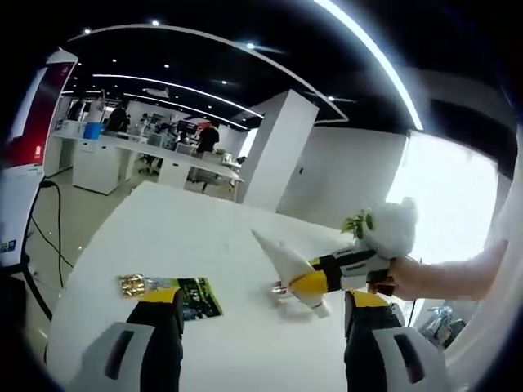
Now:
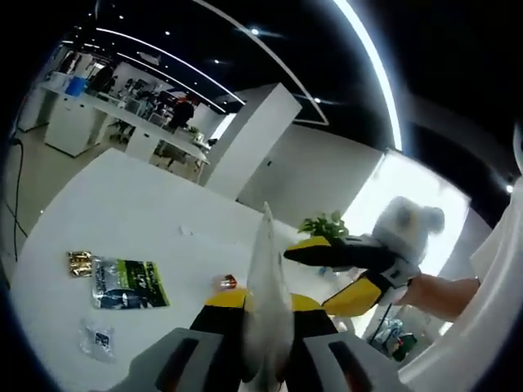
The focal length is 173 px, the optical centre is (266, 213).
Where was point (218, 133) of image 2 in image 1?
[245, 150]
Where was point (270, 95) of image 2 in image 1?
[285, 103]
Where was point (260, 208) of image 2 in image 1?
[300, 216]
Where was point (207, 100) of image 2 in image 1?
[226, 121]
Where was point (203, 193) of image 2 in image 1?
[242, 210]
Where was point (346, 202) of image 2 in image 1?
[382, 194]
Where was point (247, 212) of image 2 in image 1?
[288, 221]
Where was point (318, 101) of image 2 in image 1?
[332, 99]
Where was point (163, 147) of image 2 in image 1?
[195, 173]
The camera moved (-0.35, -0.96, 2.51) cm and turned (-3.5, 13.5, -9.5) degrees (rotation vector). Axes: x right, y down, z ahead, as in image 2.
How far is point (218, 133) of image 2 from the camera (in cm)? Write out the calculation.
Same point in image 1: (245, 150)
Lens distortion: too large to triangulate
Estimated depth ≈ 523.4 cm
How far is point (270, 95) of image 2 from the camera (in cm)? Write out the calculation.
Same point in image 1: (285, 103)
Lens distortion: too large to triangulate
Estimated depth ≈ 238.6 cm
